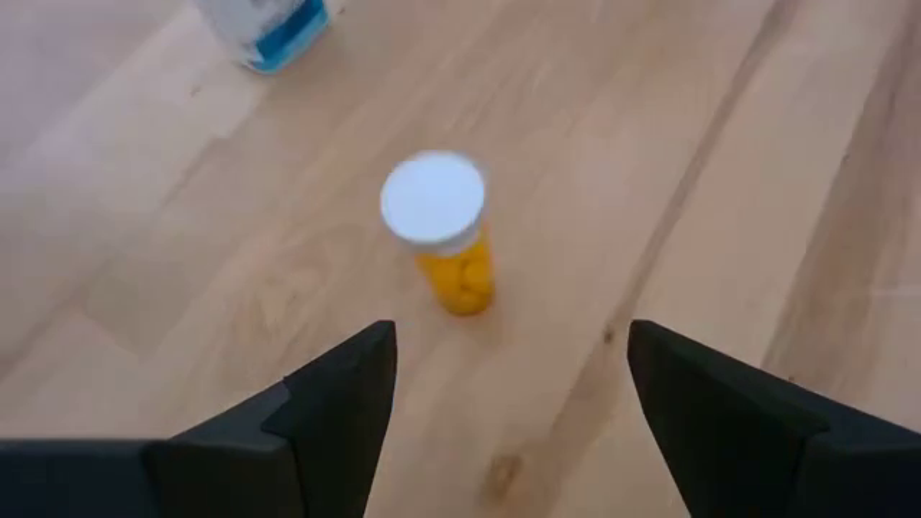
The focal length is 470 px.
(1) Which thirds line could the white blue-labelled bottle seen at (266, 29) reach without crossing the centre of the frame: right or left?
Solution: left
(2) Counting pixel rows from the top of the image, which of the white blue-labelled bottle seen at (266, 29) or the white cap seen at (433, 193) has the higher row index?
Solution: the white cap
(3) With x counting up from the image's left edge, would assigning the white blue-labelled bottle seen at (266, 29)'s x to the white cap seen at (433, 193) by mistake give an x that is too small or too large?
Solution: too small
